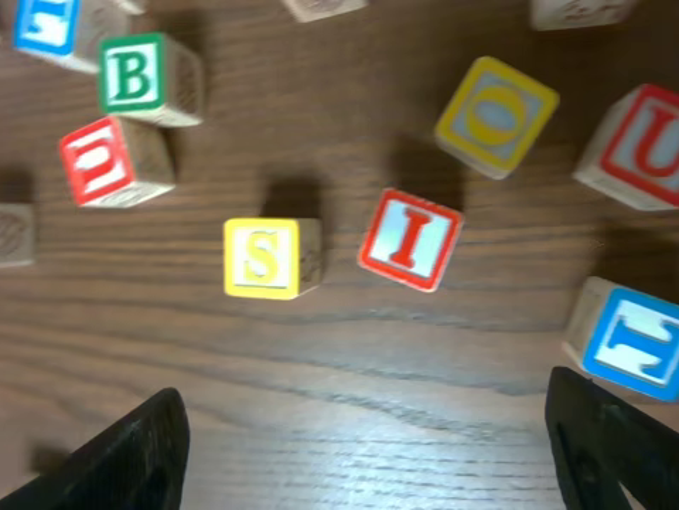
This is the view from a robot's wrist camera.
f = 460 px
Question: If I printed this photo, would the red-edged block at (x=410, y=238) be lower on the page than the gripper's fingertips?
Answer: no

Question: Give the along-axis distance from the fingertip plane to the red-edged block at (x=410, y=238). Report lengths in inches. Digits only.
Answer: 3.1

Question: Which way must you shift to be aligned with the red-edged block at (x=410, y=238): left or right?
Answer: right

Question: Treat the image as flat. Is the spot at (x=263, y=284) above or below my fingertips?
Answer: above

